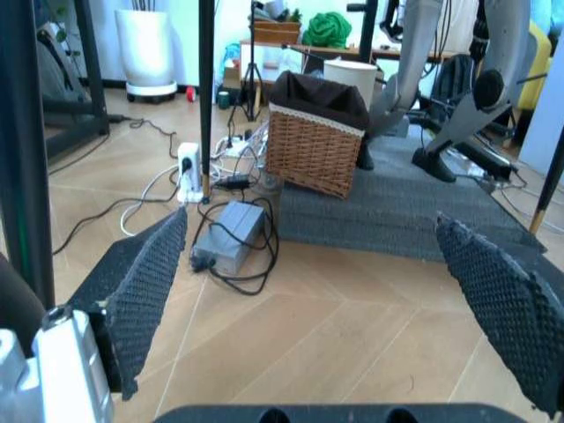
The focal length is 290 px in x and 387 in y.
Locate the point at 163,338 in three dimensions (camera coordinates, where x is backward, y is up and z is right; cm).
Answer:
(-65.3, -22.0, -27.0)

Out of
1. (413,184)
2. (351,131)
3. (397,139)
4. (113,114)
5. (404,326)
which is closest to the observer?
(404,326)

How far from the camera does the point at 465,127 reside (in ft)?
3.339

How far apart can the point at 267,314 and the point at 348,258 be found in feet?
1.061

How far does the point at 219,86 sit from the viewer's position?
230.2 centimetres

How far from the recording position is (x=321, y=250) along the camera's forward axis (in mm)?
935

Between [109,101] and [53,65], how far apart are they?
2.329ft

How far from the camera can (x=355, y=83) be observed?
1.230 metres

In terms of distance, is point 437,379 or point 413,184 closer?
point 437,379

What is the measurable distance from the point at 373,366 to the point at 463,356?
8.88 inches

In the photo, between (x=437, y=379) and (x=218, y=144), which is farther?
(x=218, y=144)

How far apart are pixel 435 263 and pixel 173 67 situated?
219.5 cm

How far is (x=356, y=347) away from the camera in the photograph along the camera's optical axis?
0.667 m

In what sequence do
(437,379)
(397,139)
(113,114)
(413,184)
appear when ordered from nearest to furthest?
1. (437,379)
2. (413,184)
3. (397,139)
4. (113,114)

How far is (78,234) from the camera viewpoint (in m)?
0.920

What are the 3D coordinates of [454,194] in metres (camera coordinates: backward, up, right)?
(-1.029, 0.047, 0.629)

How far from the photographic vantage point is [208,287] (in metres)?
0.783

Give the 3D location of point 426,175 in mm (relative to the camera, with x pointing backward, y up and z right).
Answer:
(-1148, 108, 586)

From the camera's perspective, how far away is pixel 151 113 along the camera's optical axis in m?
2.042

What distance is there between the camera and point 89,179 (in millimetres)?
1214

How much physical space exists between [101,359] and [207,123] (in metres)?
0.967

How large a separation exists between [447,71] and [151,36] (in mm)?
2147

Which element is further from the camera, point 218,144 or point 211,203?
point 218,144
